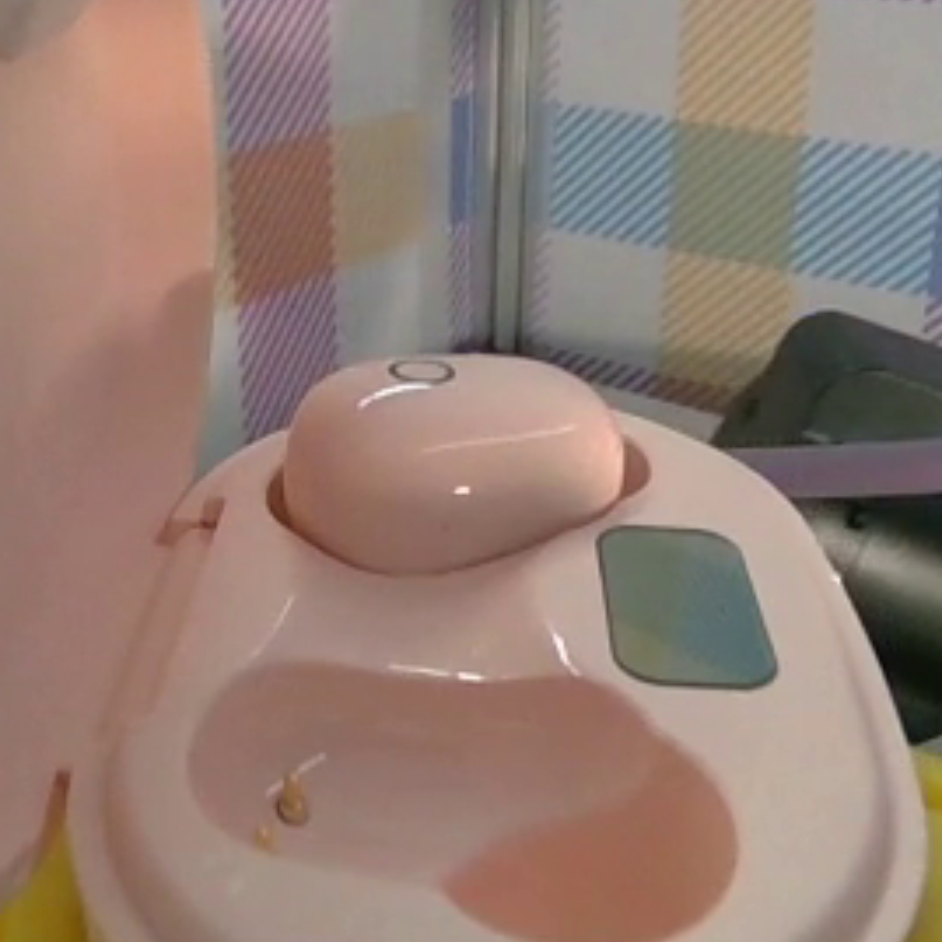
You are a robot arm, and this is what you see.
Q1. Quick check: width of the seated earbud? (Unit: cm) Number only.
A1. 2.1

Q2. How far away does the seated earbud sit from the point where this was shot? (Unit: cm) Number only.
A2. 8.0

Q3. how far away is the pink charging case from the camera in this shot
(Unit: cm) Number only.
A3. 6.4

